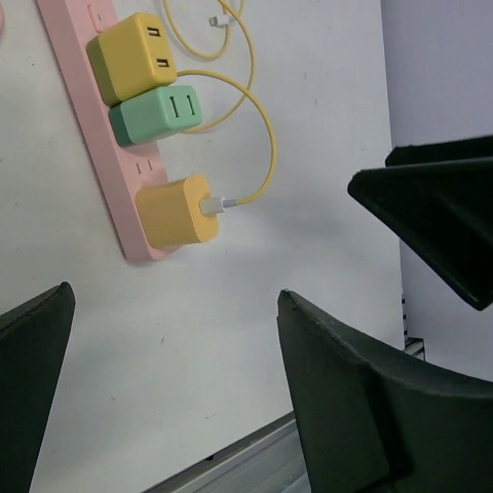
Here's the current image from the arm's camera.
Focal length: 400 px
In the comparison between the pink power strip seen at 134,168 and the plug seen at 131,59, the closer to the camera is the plug.
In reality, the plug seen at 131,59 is 5.0 centimeters wide.
